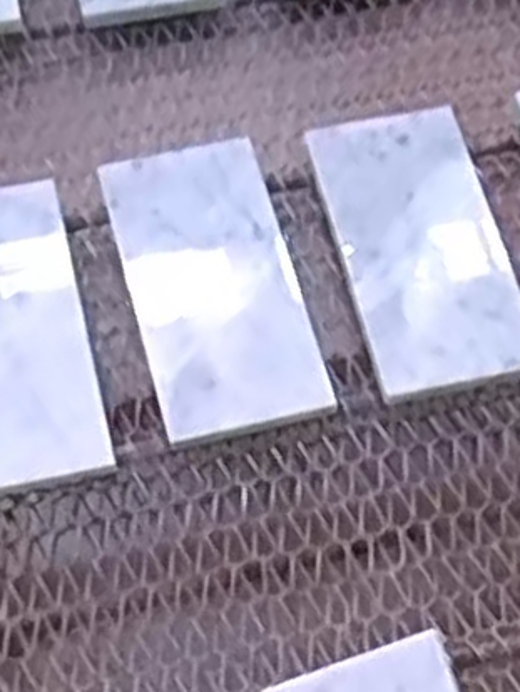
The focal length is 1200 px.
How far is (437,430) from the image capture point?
0.55m

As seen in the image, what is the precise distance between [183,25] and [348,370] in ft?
0.79

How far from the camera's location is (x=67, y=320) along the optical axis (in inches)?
22.48

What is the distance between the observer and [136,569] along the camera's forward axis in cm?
52.2

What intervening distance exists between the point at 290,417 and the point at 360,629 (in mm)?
103

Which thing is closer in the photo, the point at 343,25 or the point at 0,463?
the point at 0,463

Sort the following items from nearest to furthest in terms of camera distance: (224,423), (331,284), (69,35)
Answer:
1. (224,423)
2. (331,284)
3. (69,35)

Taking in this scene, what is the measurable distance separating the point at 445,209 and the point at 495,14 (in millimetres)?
166

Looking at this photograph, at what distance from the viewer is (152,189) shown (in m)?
0.61

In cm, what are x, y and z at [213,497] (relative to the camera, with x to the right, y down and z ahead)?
(-2.1, 6.8, 53.6)

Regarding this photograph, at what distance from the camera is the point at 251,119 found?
65.5 centimetres

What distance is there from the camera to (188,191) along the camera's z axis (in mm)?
614

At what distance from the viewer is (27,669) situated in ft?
1.65

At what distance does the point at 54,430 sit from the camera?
1.767 feet

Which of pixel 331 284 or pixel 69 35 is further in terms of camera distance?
pixel 69 35

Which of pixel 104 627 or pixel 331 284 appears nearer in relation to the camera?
pixel 104 627

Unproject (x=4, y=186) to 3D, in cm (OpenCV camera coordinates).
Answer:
(-12.6, -7.7, 61.2)

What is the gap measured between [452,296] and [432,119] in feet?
0.37

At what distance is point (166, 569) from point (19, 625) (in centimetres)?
6.8

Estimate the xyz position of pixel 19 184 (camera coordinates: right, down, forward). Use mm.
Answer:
(-119, -79, 615)

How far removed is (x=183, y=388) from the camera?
0.55 m

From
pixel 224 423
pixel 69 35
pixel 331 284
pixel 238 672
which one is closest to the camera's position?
pixel 238 672

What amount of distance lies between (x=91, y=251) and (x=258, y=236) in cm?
8.5
